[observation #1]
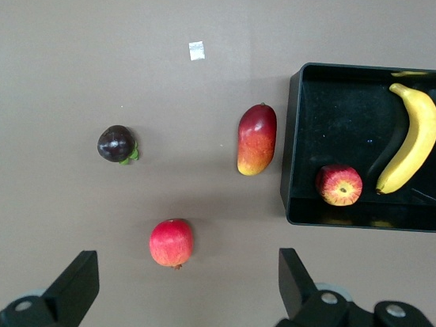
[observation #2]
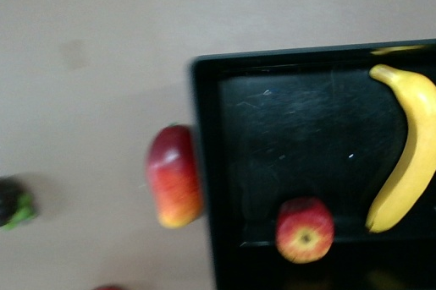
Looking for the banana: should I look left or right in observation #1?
right
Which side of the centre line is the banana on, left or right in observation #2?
right
